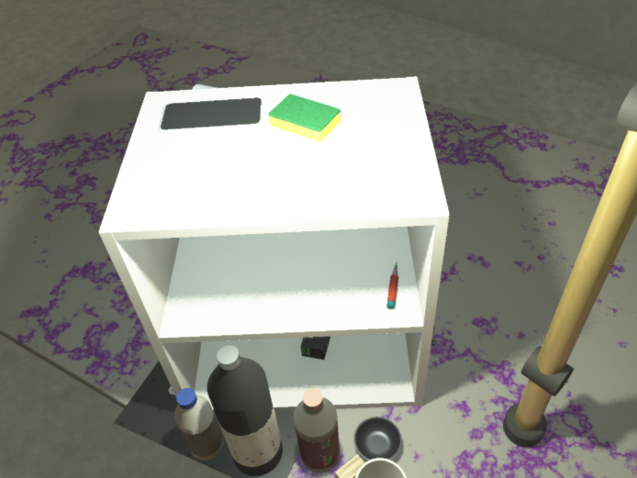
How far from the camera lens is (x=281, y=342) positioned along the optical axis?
117.5 centimetres

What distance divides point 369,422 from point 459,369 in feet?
0.689

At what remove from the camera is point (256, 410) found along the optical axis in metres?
0.865

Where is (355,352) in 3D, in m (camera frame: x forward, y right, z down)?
(1.150, 0.072, 0.219)

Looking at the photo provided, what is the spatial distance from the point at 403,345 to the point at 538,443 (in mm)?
289

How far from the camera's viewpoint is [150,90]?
73.43 inches

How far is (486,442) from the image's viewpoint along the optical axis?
1032mm

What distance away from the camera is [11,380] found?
7.331 ft

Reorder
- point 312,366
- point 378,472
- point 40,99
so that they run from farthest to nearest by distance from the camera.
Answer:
point 40,99 > point 312,366 > point 378,472

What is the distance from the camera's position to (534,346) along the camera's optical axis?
45.50 inches

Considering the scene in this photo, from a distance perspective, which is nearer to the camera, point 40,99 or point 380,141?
point 380,141

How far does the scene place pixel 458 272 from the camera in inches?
50.83

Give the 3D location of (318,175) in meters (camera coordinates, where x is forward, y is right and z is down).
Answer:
(0.794, 0.001, -0.085)

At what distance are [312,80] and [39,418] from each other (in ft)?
4.979

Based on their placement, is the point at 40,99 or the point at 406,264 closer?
the point at 406,264

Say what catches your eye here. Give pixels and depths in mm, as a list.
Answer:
- block (349,471): 992 mm
- bowl (377,439): 1044 mm
- sponge (305,117): 845 mm
- bottle (245,412): 852 mm

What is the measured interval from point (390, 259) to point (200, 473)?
1.305 meters

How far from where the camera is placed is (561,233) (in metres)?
1.352
